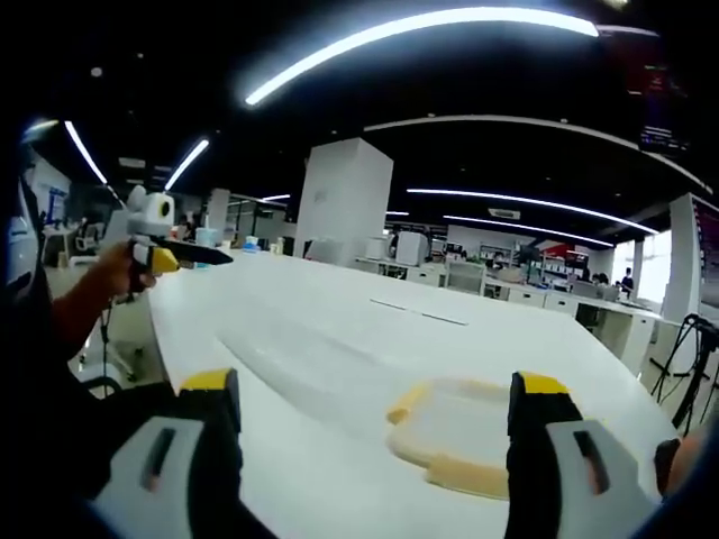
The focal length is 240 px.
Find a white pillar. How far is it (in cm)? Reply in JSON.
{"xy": [348, 179], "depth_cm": 331.8}
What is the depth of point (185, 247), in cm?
29.7
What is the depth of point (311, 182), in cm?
370.6
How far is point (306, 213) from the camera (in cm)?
374.8
